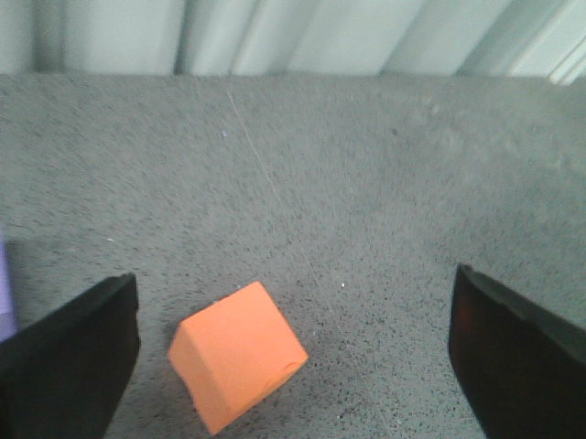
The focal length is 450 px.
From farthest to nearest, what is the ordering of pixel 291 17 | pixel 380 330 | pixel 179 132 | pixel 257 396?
pixel 291 17
pixel 179 132
pixel 380 330
pixel 257 396

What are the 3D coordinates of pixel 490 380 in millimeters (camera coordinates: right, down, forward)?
(43, 39, 99)

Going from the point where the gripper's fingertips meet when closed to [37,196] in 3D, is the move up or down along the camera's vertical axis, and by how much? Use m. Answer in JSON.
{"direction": "up", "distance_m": 0.037}

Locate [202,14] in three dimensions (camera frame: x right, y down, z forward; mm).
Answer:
(-91, -187, 454)

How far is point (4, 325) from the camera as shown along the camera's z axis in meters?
0.247

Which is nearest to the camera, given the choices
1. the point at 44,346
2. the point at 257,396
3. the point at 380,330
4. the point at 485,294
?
the point at 44,346

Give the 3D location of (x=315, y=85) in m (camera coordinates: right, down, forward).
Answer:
(0.027, -0.145, 0.567)

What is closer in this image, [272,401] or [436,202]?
[272,401]

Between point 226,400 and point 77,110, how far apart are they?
29.8 cm

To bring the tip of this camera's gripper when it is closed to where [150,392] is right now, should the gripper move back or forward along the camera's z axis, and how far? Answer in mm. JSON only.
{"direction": "forward", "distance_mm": 181}

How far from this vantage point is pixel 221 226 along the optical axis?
0.394 metres

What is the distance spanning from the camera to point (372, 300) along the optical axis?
40.5 centimetres

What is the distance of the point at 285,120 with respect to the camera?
0.506 m

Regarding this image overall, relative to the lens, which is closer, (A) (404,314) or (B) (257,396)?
(B) (257,396)

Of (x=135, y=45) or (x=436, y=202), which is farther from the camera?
(x=436, y=202)

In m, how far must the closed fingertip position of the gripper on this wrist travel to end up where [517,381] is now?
0.052

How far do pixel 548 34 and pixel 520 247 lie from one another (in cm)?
40.2

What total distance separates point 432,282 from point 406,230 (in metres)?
0.060

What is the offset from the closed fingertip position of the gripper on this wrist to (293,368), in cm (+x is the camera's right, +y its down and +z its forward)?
(0.0, 7.0, 16.1)

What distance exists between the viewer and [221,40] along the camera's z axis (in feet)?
1.561

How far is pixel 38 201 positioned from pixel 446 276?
37.0cm

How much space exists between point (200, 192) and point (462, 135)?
38.6cm

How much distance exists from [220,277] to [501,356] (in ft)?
0.956

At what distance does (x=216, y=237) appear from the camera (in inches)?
15.19

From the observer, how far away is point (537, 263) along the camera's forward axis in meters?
0.513

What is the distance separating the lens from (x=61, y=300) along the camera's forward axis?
0.312 metres

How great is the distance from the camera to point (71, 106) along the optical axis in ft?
1.360
